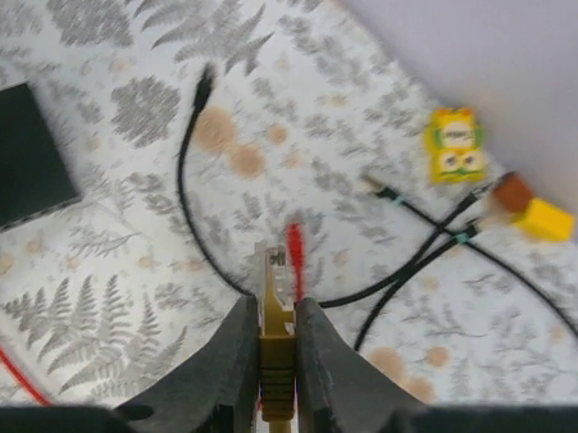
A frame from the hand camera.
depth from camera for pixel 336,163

Approximately 0.514 m.

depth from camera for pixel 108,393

Approximately 0.438 m.

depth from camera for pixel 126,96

Approximately 0.476 m.

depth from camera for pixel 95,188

Approximately 0.459 m.

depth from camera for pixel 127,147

Approximately 0.470 m.

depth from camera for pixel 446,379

Approximately 0.510 m.

